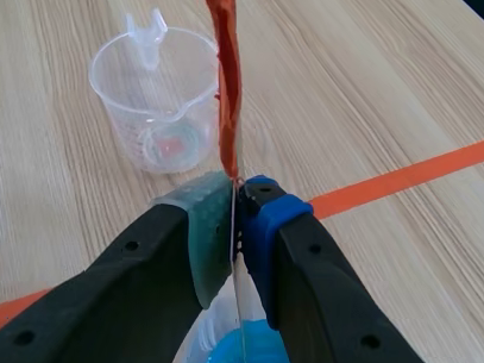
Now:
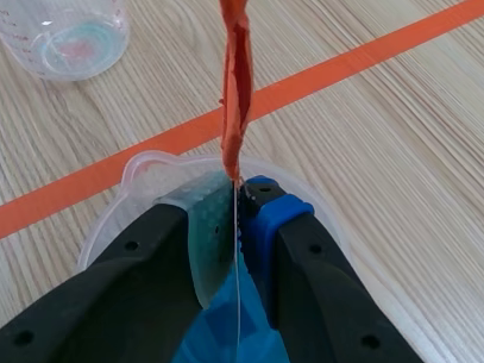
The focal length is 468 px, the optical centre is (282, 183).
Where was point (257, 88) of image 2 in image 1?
[311, 197]
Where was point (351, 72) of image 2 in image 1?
[388, 191]
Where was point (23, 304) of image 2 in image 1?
hidden
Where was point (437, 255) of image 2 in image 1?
[441, 361]
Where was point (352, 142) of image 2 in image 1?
[383, 254]
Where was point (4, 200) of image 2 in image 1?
hidden
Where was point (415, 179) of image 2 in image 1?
[431, 293]
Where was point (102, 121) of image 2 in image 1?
hidden
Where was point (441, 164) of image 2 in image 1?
[454, 283]
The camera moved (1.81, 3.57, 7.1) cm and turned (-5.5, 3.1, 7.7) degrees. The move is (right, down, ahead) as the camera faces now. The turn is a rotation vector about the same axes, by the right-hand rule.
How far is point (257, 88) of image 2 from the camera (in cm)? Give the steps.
Match in image 1: (311, 197)
Lens distortion: small
With the camera's turn undone = (311, 197) rotated by (5.5, -3.1, -7.7) degrees = (284, 150)
Parallax in y = 150 - 88 = 62 px
Pixels from centre = 150 - 183 = -33 px
Depth = (focal length · move down - pixels from centre · move ahead) / parallax = (468 · 3.57 - (-33) · 7.1) / 62 = (1670.76 - (-234.3)) / 62 = 1905.06 / 62 = 30.7 cm
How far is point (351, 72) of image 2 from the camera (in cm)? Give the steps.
Match in image 1: (388, 191)
Lens distortion: small
With the camera's turn undone = (388, 191) rotated by (5.5, -3.1, -7.7) degrees = (359, 134)
Parallax in y = 134 - 72 = 62 px
Pixels from centre = 134 - 183 = -49 px
Depth = (focal length · move down - pixels from centre · move ahead) / parallax = (468 · 3.57 - (-49) · 7.1) / 62 = (1670.76 - (-347.9)) / 62 = 2018.66 / 62 = 32.6 cm
